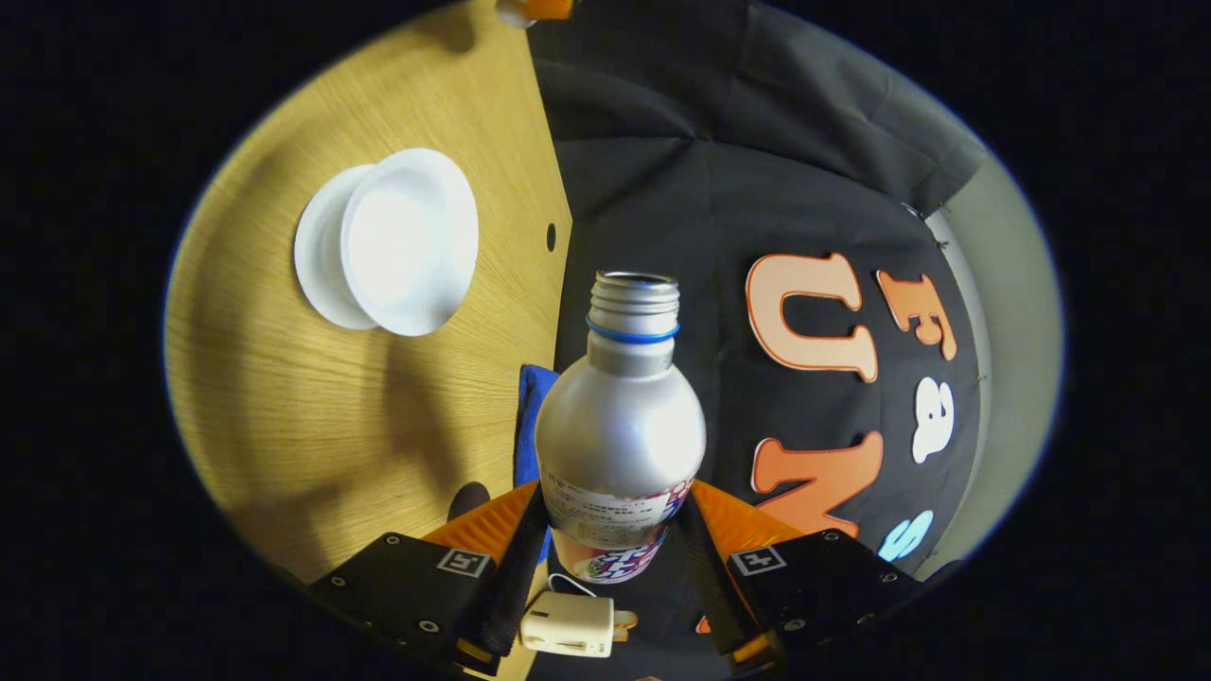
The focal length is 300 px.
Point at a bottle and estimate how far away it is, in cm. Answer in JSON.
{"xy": [620, 428], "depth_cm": 7.9}
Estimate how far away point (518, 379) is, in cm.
33.7
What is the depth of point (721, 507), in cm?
10.0
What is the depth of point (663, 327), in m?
0.08
